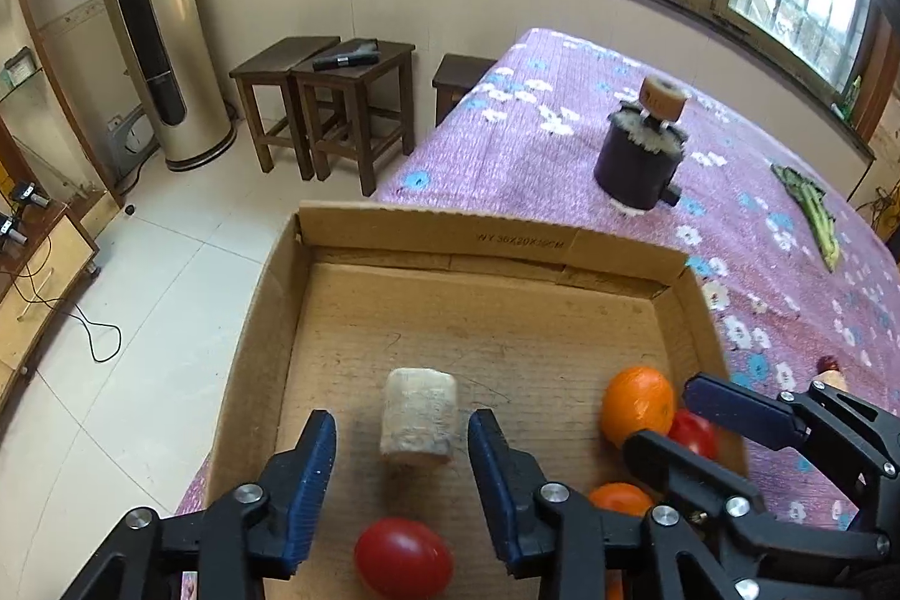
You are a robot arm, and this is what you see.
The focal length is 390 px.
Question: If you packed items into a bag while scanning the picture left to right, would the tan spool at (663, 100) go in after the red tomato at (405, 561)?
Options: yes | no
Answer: yes

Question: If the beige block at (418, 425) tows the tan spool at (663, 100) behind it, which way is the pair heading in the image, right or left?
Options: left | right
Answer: left

